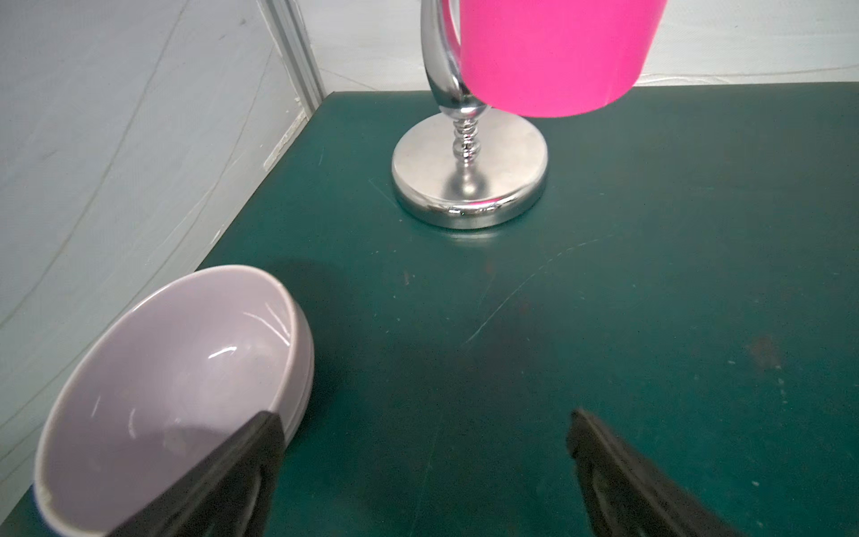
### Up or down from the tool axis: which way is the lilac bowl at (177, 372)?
For pointing at the lilac bowl at (177, 372), the required vertical shift in the gripper frame is down.

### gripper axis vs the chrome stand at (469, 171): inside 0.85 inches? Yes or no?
No

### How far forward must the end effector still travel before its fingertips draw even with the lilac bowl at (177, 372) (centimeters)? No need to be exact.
The approach depth from the fingertips to the lilac bowl at (177, 372) is about 7 centimeters.

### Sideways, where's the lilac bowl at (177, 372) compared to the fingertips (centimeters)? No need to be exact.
The arm's lateral step to align the jaws with the lilac bowl at (177, 372) is 15 centimeters to the left.

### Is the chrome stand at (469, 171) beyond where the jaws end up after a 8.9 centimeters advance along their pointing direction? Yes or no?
Yes

